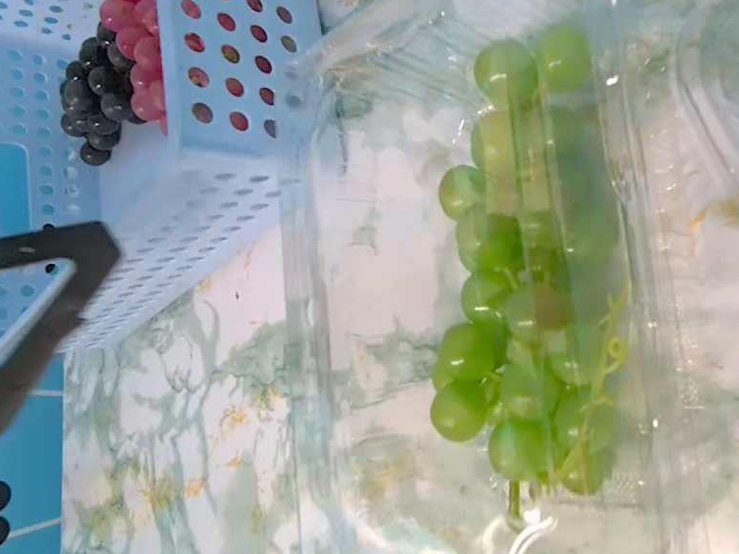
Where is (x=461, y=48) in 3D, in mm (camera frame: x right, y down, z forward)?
(39, -86, 253)

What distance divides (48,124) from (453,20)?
41.6 cm

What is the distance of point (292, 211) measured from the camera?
34.6cm

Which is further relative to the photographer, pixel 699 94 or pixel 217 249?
pixel 217 249

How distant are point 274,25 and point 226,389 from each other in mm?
191

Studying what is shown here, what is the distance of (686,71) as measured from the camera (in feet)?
0.581

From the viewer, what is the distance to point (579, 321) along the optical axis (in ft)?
0.583

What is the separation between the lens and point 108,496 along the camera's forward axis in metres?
0.536

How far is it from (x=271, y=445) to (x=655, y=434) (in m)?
0.221

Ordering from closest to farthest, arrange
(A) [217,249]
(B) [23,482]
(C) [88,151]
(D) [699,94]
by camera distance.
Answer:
(D) [699,94] < (A) [217,249] < (C) [88,151] < (B) [23,482]

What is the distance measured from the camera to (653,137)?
7.30 inches

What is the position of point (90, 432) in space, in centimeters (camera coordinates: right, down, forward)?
(-20.4, 11.1, 57.3)

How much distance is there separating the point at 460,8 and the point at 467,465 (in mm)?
168

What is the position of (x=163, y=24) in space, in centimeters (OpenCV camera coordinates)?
(-7.5, -9.2, 27.3)

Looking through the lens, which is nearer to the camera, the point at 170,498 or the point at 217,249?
the point at 217,249

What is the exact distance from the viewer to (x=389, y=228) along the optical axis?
11.25 inches

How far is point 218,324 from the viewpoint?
1.335 ft

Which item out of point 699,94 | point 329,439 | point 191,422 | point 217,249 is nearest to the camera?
point 699,94

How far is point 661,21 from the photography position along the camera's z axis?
18.4 centimetres

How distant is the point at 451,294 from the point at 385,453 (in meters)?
0.075

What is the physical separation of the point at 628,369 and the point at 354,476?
0.150m

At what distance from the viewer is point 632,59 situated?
0.191 metres

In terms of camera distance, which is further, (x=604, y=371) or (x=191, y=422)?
(x=191, y=422)
